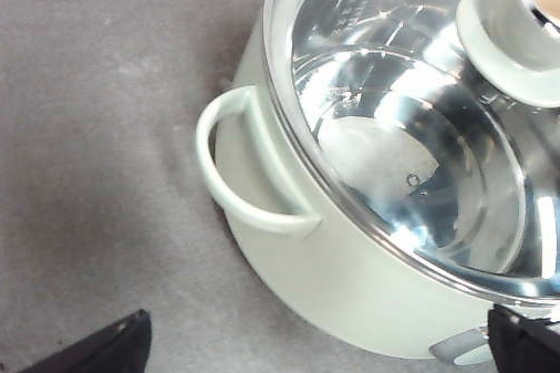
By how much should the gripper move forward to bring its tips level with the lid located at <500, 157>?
Roughly 25.5 centimetres ahead of the tips.
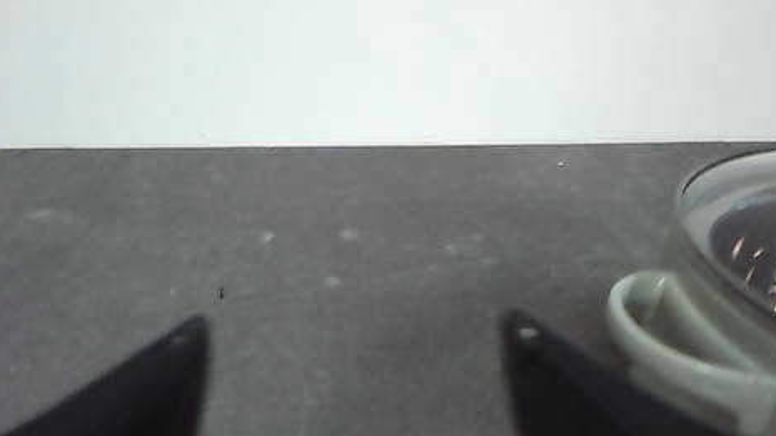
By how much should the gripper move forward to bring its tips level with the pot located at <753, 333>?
Roughly 11.2 centimetres ahead of the tips.
